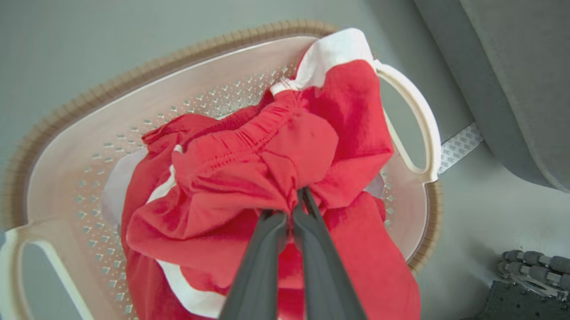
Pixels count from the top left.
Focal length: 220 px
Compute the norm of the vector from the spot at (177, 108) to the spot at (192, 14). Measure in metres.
I get 0.193 metres.
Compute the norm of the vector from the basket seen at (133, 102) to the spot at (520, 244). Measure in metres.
I get 0.638 metres.
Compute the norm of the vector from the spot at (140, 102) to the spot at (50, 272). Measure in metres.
I get 0.262 metres.
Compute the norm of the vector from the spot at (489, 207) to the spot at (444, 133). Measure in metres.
I get 0.163 metres.
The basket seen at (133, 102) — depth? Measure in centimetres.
16.8 centimetres or so.
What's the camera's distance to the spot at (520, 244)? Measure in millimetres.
Depth: 386 millimetres.
